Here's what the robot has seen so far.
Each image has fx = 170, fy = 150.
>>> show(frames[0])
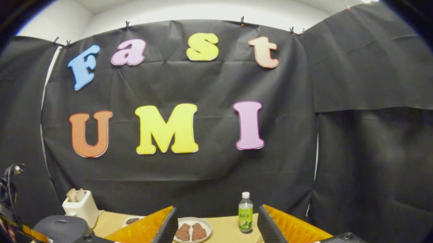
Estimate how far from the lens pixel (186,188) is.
From the viewpoint of this photo, pixel (186,188) is 834 mm away.

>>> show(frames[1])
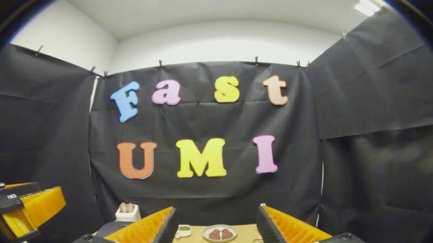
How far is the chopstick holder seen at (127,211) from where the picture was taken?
The distance from the camera to the chopstick holder seen at (127,211) is 701 mm.

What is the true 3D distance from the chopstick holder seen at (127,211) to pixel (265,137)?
Pixel (265,137) lies at a distance from the chopstick holder seen at (127,211) of about 1105 mm.

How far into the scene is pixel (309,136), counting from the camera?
From the lens, pixel (309,136) is about 1160 mm away.

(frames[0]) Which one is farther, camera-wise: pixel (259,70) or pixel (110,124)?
Depth comparison of pixel (259,70) and pixel (110,124): the farther is pixel (259,70).

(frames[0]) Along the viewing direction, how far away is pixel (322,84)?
The z-distance from the camera to pixel (322,84) is 904 mm.

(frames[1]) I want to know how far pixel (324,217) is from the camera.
The camera sees pixel (324,217) at a depth of 840 mm.

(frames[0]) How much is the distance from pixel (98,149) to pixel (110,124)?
Straight-line distance, pixel (98,149) to pixel (110,124): 180 mm.

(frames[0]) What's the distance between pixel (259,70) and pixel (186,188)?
Measured in 3D, the distance from pixel (259,70) to pixel (186,188) is 950 mm.

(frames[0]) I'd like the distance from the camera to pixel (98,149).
Pixel (98,149) appears at a camera distance of 739 mm.

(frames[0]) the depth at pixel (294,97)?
The camera's distance to pixel (294,97) comes out to 995 mm.

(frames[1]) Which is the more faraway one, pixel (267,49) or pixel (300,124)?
Between pixel (267,49) and pixel (300,124), the object deeper in the scene is pixel (267,49).

